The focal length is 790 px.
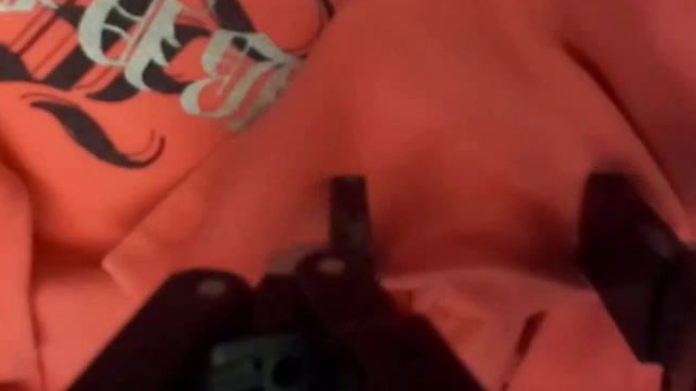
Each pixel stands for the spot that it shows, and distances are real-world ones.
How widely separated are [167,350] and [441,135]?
8.0 cm

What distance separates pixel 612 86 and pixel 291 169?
2.76 inches

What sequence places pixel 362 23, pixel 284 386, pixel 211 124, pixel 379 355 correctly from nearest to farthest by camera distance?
pixel 379 355 < pixel 284 386 < pixel 362 23 < pixel 211 124

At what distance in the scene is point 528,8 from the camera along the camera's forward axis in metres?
0.16

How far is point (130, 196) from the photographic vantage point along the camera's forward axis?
0.638ft

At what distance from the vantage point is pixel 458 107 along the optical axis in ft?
0.53

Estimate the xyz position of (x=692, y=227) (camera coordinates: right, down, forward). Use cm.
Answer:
(7.6, 0.7, 17.8)

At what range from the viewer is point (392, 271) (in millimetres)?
168

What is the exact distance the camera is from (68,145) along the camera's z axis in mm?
185

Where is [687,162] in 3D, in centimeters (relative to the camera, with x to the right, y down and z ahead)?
(7.3, -0.7, 17.3)

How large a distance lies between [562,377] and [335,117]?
0.08m

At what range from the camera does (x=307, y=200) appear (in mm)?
171

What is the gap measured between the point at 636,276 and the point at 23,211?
0.441 ft

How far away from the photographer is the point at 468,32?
15.9 centimetres

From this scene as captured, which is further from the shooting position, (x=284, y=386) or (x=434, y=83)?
(x=434, y=83)

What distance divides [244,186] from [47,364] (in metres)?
0.08

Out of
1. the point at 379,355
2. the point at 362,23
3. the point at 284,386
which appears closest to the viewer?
the point at 379,355

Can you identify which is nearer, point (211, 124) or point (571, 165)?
point (571, 165)

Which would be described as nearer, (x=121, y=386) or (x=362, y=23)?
(x=121, y=386)

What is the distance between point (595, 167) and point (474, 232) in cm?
2.8

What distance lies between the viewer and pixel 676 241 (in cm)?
13.7

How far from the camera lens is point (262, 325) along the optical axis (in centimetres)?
12.0

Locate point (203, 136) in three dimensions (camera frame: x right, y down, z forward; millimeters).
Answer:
(-35, -14, 187)
